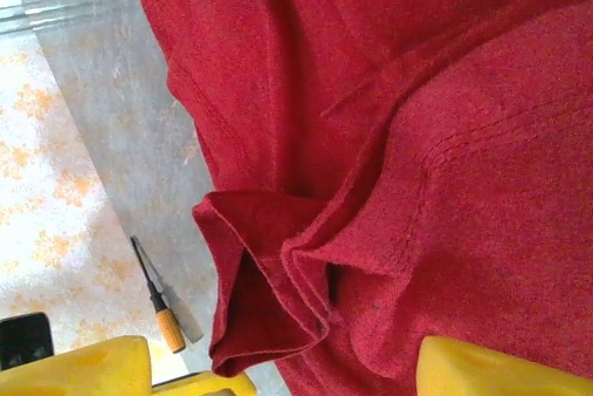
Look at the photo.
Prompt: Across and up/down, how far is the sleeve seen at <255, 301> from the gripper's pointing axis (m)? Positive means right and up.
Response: -0.013, -0.067

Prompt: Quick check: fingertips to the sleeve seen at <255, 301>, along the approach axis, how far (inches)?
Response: 3.8

